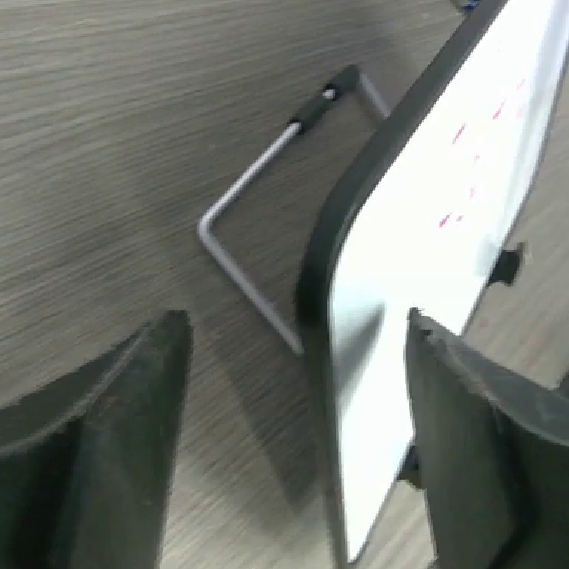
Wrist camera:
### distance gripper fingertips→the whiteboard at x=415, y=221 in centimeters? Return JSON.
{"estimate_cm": 4.1}

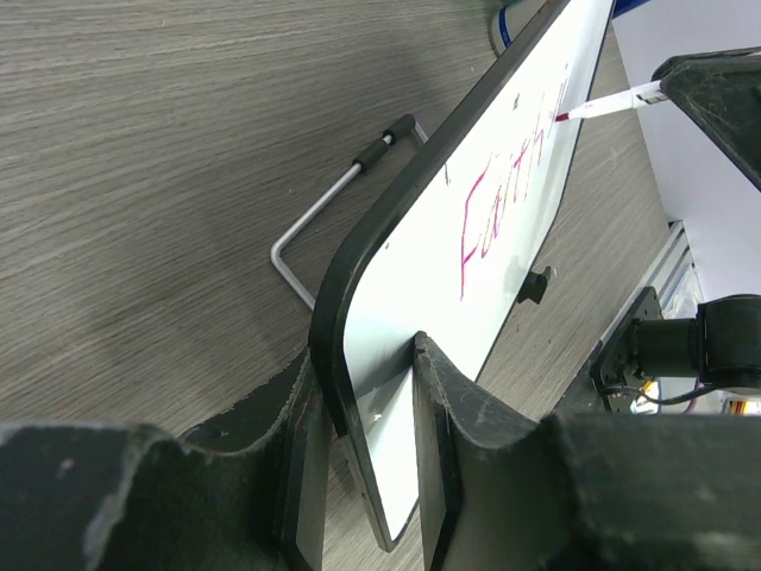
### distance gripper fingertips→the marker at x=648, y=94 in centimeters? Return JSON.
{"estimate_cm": 18.1}

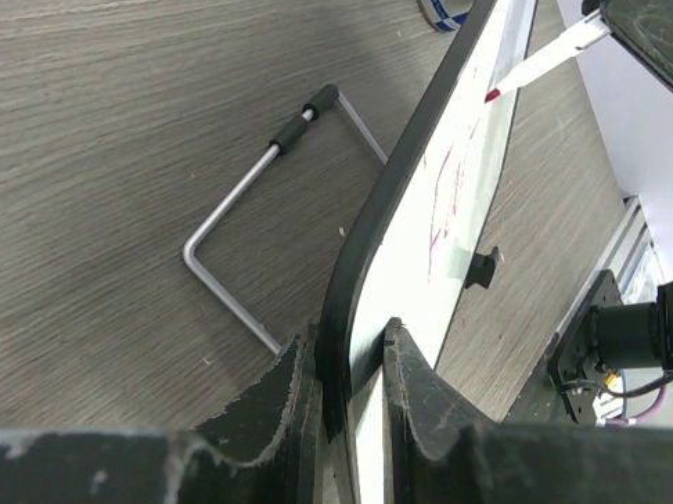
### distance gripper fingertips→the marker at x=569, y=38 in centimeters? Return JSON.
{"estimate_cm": 14.3}

